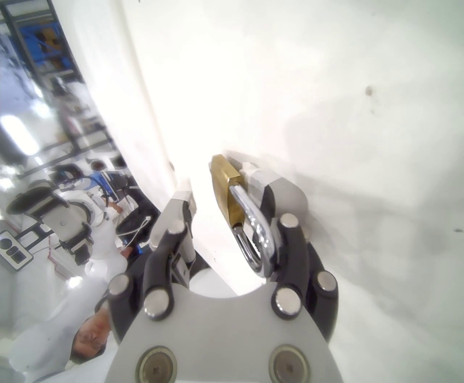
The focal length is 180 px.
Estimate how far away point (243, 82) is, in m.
0.077
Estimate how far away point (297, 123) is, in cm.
6.9
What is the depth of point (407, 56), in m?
0.037
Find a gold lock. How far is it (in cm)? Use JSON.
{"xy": [224, 176], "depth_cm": 9.9}
